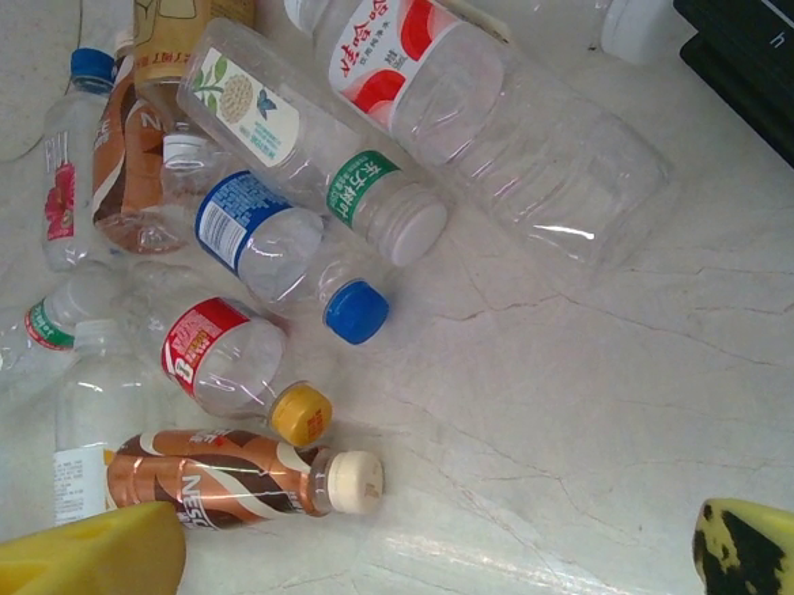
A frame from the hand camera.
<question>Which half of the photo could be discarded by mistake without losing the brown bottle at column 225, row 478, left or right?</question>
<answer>Right.</answer>
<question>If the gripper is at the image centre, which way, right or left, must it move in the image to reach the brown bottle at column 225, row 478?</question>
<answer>Left.</answer>
